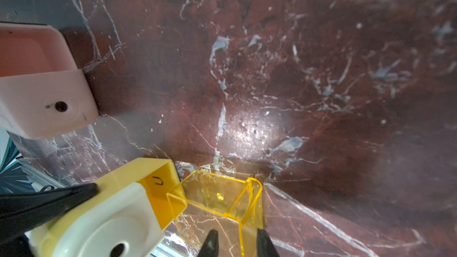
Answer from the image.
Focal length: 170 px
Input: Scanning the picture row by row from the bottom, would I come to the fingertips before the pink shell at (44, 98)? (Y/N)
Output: Y
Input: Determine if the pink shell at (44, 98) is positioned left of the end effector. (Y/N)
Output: Y
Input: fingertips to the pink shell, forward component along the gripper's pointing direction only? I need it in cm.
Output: roughly 6.7 centimeters
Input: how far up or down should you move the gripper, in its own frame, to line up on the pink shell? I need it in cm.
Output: up 5.8 centimeters
